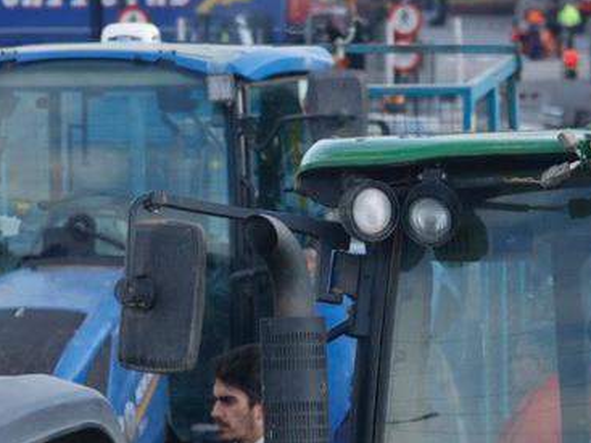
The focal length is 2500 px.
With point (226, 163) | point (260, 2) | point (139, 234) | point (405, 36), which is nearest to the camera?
point (139, 234)

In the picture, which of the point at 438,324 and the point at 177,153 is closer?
the point at 438,324

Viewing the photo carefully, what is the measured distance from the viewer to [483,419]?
4.64m

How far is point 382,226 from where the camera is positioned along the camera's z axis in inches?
182

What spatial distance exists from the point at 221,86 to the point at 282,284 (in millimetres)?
5550

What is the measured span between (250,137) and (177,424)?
1221mm

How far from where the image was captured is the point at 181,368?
4.46m

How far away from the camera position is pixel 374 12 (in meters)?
34.1

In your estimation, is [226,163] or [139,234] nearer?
[139,234]

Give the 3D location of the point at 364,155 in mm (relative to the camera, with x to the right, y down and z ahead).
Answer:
(128, -123, 4671)

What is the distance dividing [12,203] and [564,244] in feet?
20.5

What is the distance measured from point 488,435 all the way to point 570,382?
0.19 metres

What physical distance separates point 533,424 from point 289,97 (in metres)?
6.18

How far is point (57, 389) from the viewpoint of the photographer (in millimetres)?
6062

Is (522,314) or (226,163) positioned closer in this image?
(522,314)

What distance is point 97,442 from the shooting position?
622 cm

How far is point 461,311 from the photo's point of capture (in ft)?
15.3

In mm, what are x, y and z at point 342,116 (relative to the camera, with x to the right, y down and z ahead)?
(183, -413, 9898)

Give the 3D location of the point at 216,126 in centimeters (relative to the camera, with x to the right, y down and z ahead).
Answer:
(-33, -39, 1032)

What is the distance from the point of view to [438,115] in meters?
20.2

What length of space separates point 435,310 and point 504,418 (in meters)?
0.24

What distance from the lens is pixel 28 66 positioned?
10550 mm

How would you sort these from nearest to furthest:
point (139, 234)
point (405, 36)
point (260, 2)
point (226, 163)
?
1. point (139, 234)
2. point (226, 163)
3. point (405, 36)
4. point (260, 2)
